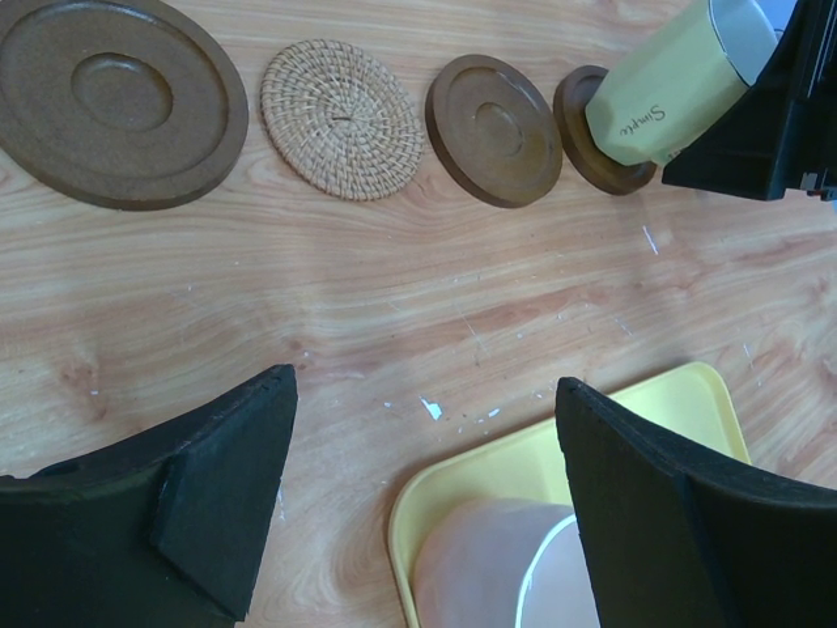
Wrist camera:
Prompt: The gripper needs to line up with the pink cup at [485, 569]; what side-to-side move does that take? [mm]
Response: 26 right

